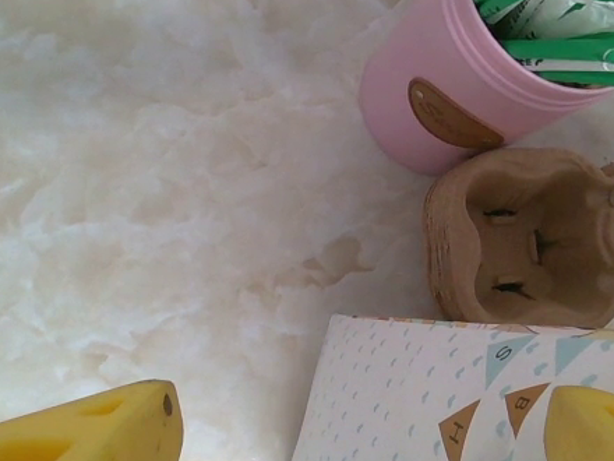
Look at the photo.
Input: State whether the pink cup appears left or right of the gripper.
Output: right
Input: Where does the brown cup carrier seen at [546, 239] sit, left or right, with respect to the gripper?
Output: right
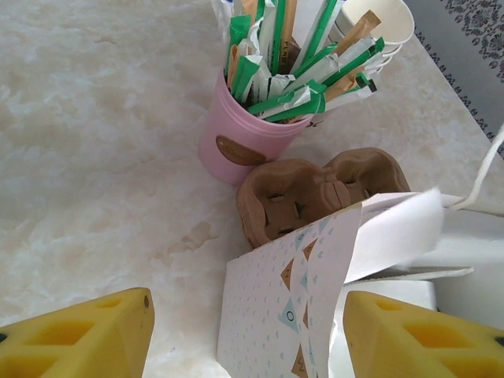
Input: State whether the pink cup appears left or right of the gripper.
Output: left
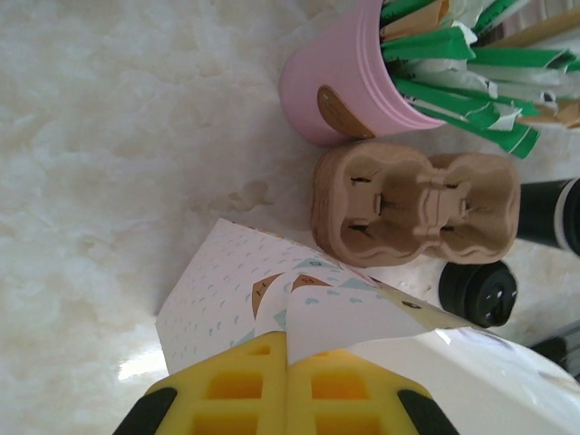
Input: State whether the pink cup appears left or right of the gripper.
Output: right
